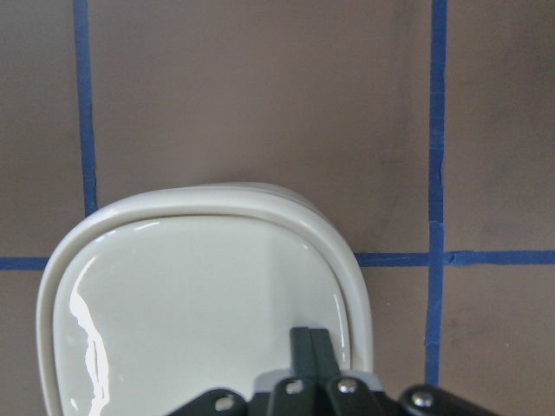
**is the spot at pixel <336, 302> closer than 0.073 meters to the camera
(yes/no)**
no

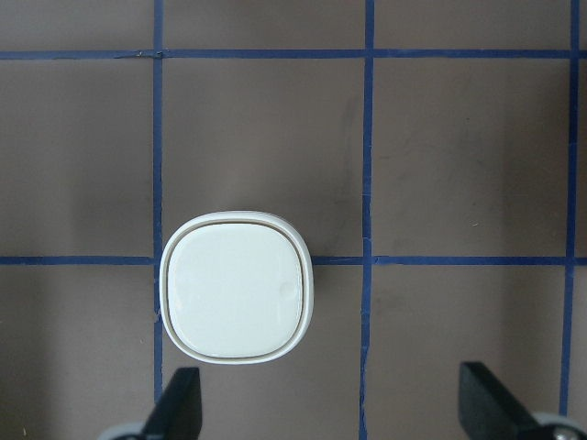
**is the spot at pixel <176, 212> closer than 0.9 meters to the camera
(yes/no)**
yes

